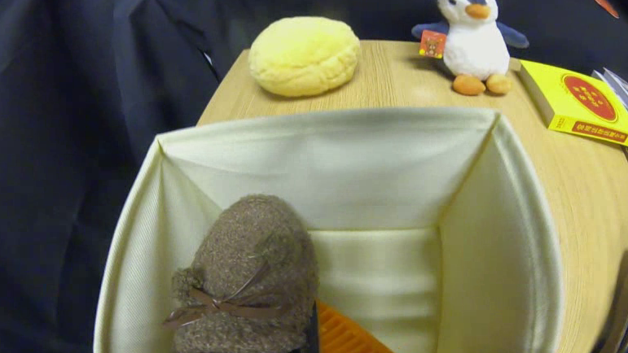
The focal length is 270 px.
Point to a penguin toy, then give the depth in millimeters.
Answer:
(472, 38), 285 millimeters

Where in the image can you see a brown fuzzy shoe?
(249, 276)

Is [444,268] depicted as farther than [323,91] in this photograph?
No

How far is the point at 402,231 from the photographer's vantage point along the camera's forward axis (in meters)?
0.217

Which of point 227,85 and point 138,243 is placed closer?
point 138,243

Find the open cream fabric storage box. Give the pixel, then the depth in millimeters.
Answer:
(494, 251), 114 millimeters

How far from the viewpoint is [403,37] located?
1.645 feet

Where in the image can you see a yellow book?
[579,103]

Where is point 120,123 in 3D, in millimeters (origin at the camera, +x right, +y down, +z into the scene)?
(-493, -171, 545)

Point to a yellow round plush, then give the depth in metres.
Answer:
(304, 56), 0.307 metres

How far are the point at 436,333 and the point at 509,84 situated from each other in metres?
0.408

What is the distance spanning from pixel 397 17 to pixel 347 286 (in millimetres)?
592

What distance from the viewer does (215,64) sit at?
68.5cm

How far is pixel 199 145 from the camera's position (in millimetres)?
146

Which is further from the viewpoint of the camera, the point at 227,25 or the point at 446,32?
the point at 227,25

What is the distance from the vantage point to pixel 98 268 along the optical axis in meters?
0.452

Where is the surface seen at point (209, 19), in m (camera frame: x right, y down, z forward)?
(-0.269, -0.495, 0.559)

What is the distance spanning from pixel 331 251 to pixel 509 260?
5.86 inches

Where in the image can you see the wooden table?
[595,219]

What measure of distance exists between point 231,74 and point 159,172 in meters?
0.403

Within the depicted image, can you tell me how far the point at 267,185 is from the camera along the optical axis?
174 millimetres

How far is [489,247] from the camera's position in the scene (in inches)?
4.69

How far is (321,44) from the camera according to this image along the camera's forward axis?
0.304 metres
